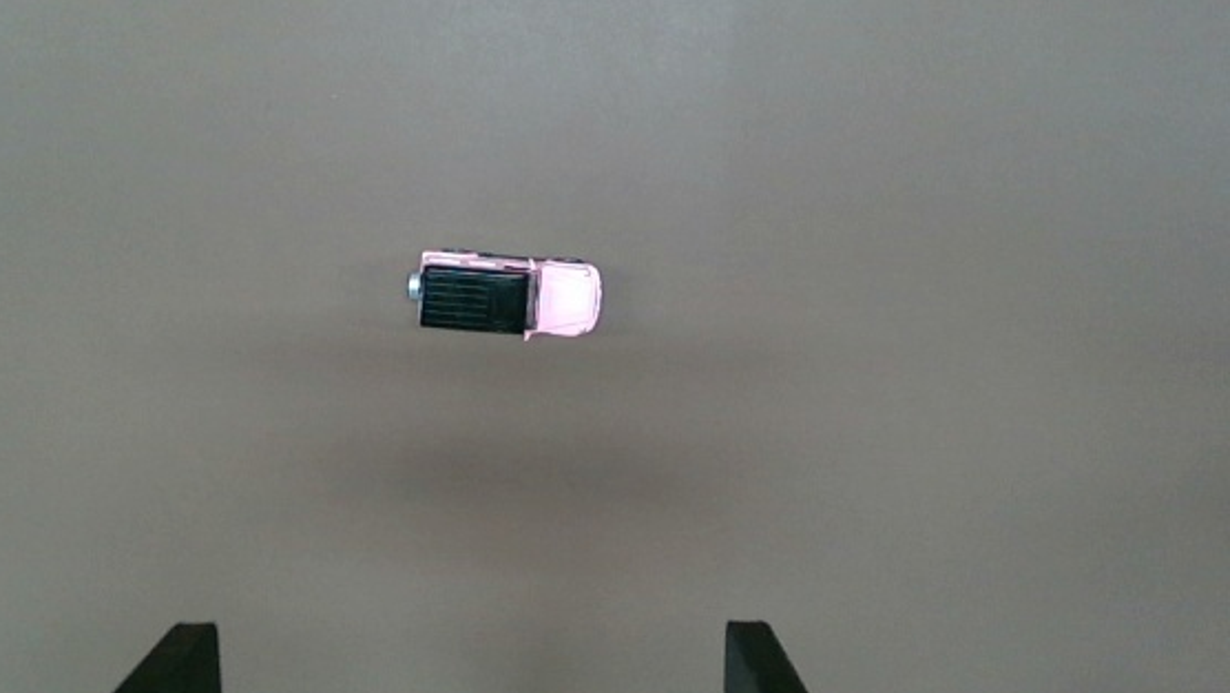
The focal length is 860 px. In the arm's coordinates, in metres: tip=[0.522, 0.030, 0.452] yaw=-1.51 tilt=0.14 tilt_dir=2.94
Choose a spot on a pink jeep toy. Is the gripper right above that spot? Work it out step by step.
Pink jeep toy: at (507, 297)
Spot straight below the gripper: (537, 255)
Gap right in the image ≈ -0.019 m
Gap up in the image ≈ -0.022 m
Image right, in the arm's axes = (cos(yaw), sin(yaw)) = (cos(-1.51), sin(-1.51)) = (0.061, -0.998)
Image up, in the arm's axes = (-sin(yaw), cos(yaw)) = (0.998, 0.061)
Move = gap right × image right + gap up × image up = -0.019 × (0.061, -0.998) + (-0.022) × (0.998, 0.061) = (-0.023, 0.018) m
New position = tip + move = (0.522, 0.030) + (-0.023, 0.018) = (0.499, 0.048) m
Length of the move = √((-0.023)² + 0.018²) = 0.029 m
Lined up (within 0.02 m)? 0.029 ≥ 0.02, so no
